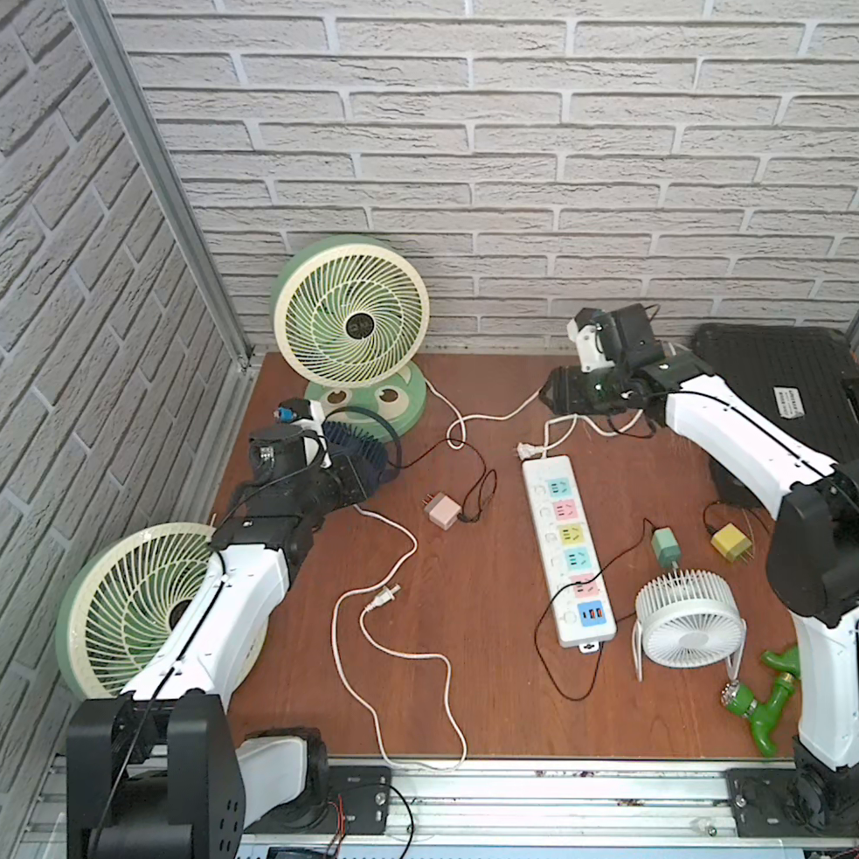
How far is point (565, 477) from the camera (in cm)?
102.1
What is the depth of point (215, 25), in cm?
82.0
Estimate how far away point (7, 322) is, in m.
0.69
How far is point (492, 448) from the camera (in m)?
1.08
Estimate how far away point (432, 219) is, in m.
1.04
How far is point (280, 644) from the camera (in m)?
0.87
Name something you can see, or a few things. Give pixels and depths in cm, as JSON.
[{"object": "white small desk fan", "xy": [686, 619], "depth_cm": 77.2}]
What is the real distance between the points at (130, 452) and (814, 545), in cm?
90.5
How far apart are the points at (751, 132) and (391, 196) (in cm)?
55.4
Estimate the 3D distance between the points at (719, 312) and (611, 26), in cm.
56.3
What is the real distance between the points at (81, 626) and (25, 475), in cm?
18.4
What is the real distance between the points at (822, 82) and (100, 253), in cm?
100.6
